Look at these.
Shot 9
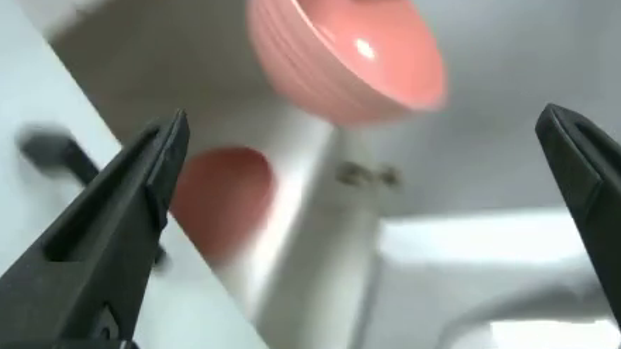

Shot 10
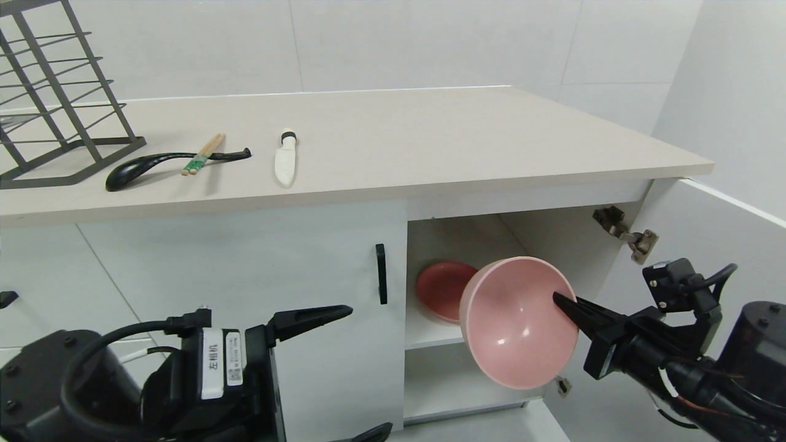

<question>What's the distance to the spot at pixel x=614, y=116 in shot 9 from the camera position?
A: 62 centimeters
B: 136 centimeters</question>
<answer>A</answer>
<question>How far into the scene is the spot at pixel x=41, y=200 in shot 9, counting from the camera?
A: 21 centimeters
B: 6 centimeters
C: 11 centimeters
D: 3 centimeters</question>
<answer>A</answer>
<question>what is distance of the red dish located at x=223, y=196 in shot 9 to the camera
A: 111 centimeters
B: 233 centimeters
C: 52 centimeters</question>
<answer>C</answer>
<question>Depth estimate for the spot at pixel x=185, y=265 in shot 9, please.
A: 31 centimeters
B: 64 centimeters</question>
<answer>A</answer>
